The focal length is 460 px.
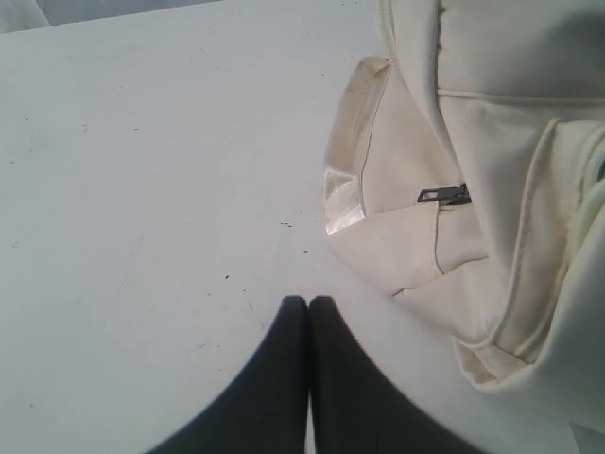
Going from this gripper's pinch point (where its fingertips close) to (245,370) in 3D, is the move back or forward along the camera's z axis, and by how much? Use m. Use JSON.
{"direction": "back", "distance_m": 0.037}

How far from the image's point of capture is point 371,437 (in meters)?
0.062

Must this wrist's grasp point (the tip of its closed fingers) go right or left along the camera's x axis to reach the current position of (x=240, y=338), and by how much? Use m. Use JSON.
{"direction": "left", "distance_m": 0.034}

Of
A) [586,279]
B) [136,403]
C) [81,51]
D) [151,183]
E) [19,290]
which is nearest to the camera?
[586,279]

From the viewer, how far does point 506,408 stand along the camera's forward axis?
0.204m

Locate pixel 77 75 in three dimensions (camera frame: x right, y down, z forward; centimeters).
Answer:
(-24.8, -14.5, 52.2)

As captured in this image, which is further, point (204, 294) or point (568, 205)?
point (204, 294)

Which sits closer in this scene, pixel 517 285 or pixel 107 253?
pixel 517 285

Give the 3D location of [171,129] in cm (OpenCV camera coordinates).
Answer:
(-11.5, -6.8, 41.3)

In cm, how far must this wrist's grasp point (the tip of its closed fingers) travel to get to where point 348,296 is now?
14.1

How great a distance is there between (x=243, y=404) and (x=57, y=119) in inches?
17.93

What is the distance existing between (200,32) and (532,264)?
521 millimetres

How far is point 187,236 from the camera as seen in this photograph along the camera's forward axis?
30.9cm

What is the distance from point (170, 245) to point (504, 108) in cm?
22.5

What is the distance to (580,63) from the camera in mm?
141

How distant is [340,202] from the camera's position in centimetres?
28.3

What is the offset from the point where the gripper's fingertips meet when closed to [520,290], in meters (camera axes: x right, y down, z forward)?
(0.068, -0.005, 0.029)

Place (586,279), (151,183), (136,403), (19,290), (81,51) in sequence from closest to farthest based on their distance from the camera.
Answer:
(586,279) → (136,403) → (19,290) → (151,183) → (81,51)

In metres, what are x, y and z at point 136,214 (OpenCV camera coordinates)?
(-0.117, 0.006, 0.333)

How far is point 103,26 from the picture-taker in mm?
627

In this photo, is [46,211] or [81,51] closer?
[46,211]

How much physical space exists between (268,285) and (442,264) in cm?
10.7

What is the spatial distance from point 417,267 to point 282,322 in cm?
12.9

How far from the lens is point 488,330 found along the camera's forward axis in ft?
0.555

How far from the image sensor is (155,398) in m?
0.229

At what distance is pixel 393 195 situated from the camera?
0.250 meters

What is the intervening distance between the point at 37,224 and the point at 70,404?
155 mm
